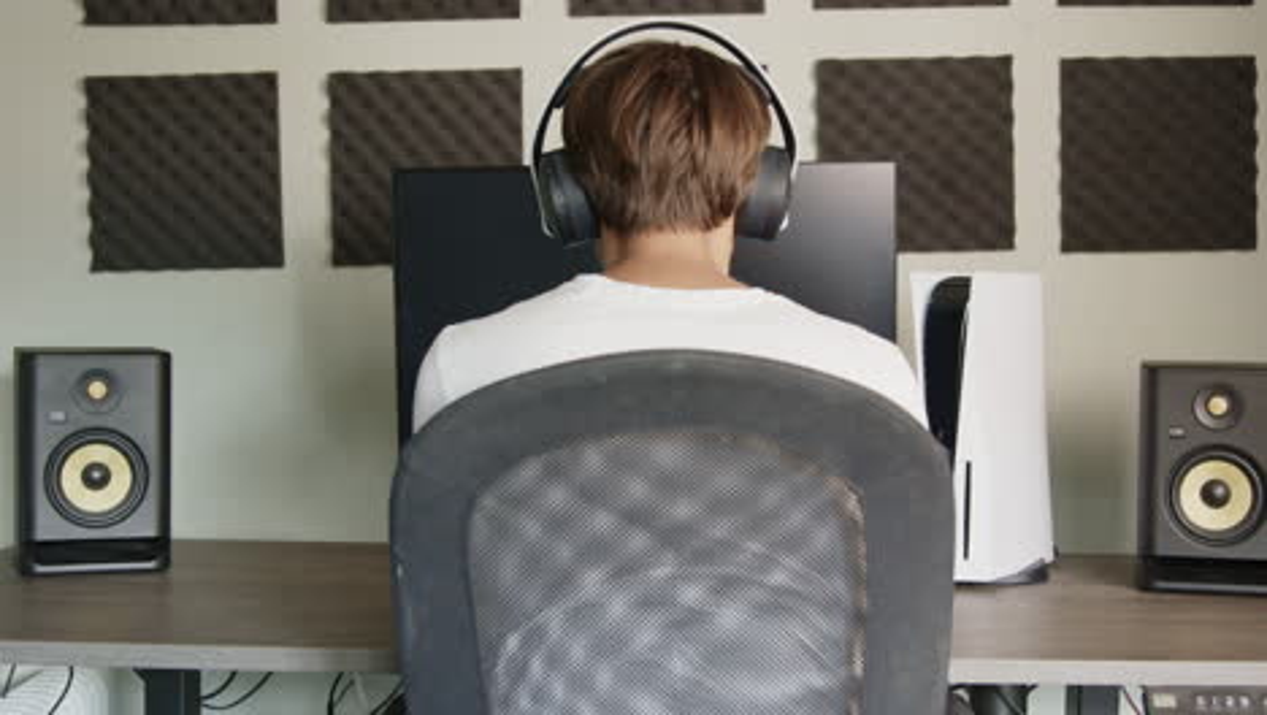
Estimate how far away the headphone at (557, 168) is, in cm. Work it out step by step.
Edges: (531, 141), (797, 141)
Physical span across the line of sight ≈ 26.6 cm
Span in pixels = 797 - 531 = 266 px
Focal length ≈ 1260 px
Distance = focal length · physical span / span in pixels = 1260 · 26.6 / 266 = 126.0 cm
